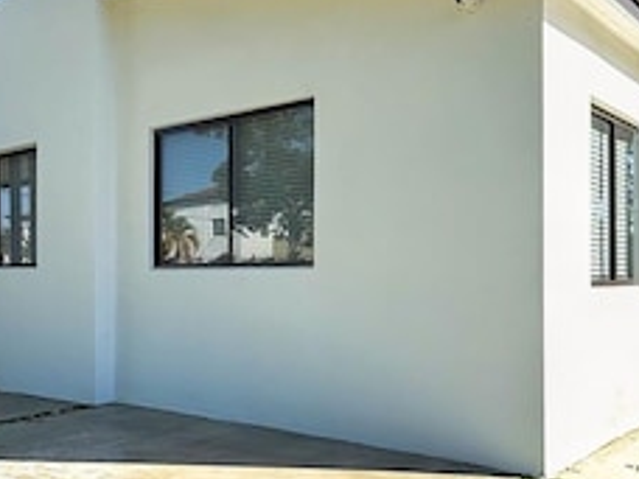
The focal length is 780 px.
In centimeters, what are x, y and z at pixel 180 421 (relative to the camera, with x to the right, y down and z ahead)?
(-118, 151, 649)

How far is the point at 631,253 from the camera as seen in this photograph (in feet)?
22.0

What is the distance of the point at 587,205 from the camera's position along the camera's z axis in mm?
5608

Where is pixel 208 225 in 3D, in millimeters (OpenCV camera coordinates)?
(-994, -132, 6783)

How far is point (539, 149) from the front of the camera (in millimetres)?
4908

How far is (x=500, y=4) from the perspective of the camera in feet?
16.5

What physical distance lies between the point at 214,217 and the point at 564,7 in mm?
3251

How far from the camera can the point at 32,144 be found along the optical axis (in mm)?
7756

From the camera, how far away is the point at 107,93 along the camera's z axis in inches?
283

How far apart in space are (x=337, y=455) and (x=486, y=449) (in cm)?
100

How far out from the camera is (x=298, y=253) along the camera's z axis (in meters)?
6.14

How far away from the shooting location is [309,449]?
559cm

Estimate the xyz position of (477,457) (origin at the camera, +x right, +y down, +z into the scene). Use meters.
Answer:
(1.01, 1.42, 5.19)

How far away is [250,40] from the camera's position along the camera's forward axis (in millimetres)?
6352
